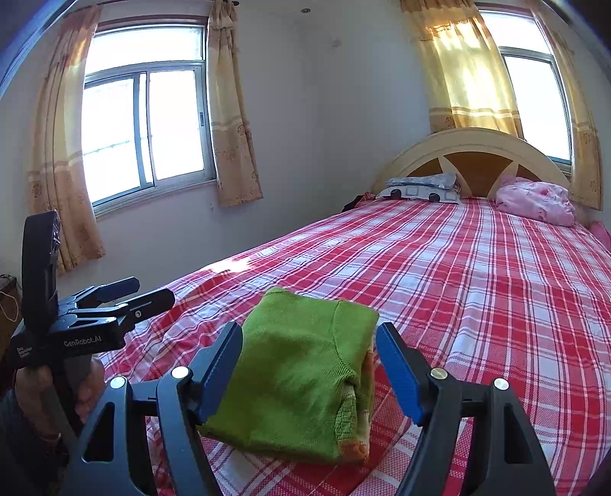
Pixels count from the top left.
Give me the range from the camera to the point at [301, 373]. Roughly 236 millimetres from the viewpoint.
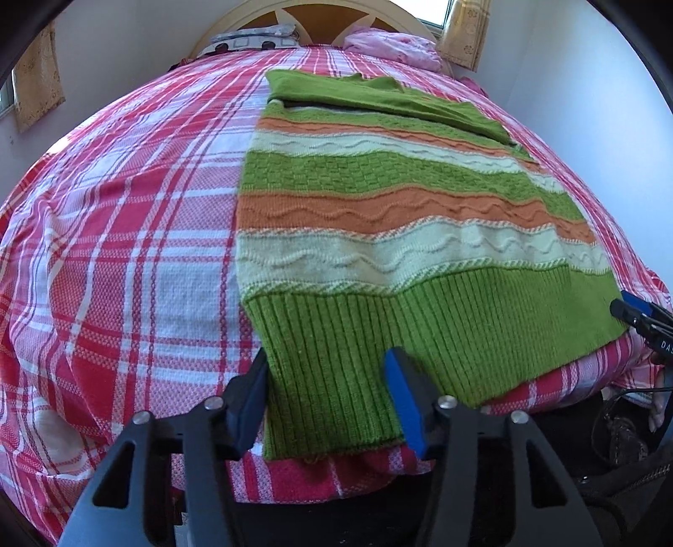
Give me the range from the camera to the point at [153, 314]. Roughly 118 millimetres from the viewpoint.
